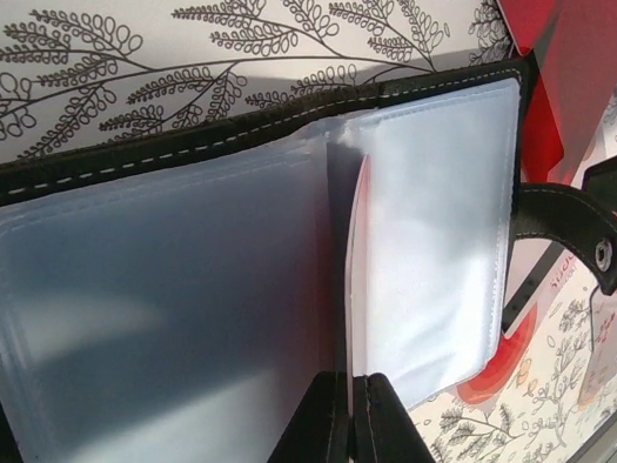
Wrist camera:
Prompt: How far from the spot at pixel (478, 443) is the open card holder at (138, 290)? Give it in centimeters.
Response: approx. 18.7 centimeters

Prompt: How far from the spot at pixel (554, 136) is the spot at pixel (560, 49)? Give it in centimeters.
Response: approx. 2.9 centimeters

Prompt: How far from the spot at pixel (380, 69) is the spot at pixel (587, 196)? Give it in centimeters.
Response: approx. 7.9 centimeters

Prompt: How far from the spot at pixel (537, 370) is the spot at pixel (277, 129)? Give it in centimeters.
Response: approx. 19.8 centimeters

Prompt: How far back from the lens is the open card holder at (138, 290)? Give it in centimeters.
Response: approx. 9.1 centimeters

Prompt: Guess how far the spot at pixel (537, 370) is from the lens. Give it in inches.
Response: approx. 9.3 inches

